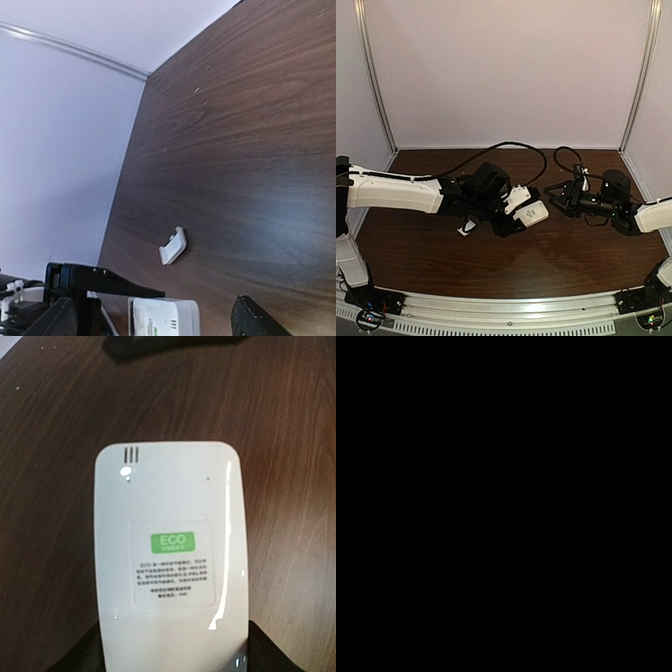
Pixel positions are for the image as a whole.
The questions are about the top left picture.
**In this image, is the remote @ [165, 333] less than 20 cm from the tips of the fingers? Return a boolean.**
True

